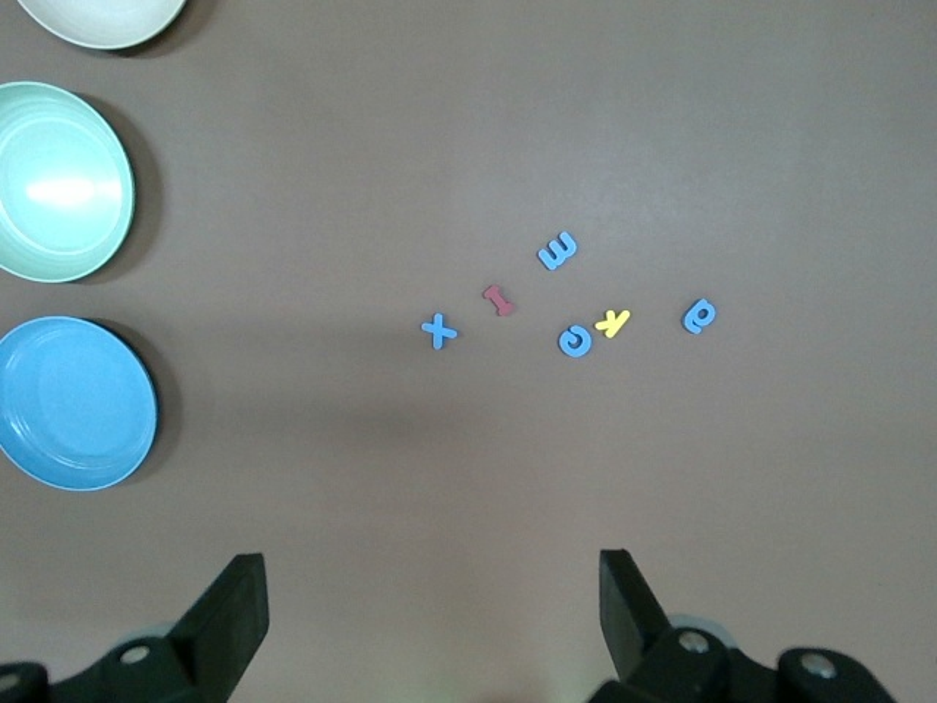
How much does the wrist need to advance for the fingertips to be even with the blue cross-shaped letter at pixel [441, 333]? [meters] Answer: Approximately 0.444 meters.
